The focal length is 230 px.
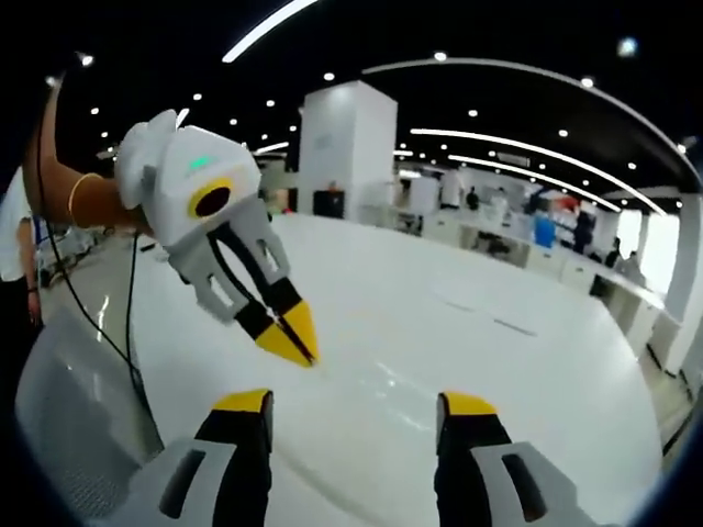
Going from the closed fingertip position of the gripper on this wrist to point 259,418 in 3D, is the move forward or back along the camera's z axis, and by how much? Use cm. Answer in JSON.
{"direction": "back", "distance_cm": 5.4}

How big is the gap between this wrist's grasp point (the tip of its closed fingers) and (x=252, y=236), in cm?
12.4

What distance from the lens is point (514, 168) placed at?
162.37 inches

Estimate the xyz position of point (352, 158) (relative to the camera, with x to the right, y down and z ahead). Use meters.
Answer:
(-0.008, -1.409, 2.423)

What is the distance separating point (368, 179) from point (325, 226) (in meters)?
1.801

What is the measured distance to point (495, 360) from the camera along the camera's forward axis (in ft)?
1.090

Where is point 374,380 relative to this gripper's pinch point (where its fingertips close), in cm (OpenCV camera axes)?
(1.8, 8.1, 16.8)

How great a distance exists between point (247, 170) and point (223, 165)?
17mm

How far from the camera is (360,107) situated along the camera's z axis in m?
2.200

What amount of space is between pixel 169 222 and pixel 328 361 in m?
0.281

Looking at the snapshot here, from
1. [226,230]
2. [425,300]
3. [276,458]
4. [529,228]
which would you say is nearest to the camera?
[226,230]

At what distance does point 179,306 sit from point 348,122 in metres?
2.724

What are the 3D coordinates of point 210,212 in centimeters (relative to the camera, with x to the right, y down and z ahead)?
(-8.7, -4.1, 11.8)

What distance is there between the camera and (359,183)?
8.671ft

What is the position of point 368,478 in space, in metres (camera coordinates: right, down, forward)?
(0.015, 0.193, 0.165)

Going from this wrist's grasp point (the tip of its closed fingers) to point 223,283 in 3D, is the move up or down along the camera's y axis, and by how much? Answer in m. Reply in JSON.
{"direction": "up", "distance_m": 0.053}

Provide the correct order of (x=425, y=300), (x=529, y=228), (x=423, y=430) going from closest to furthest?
(x=423, y=430)
(x=425, y=300)
(x=529, y=228)

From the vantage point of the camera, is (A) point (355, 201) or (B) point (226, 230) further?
(A) point (355, 201)

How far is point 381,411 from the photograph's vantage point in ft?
0.812

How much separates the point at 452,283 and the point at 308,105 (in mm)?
3275

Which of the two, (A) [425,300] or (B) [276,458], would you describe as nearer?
(B) [276,458]

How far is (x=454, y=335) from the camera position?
1.326 feet

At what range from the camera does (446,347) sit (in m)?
0.369

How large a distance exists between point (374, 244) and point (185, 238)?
0.885 metres

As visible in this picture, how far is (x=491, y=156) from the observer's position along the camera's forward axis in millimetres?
4265

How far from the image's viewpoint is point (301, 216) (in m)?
1.565

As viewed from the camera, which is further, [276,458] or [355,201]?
[355,201]
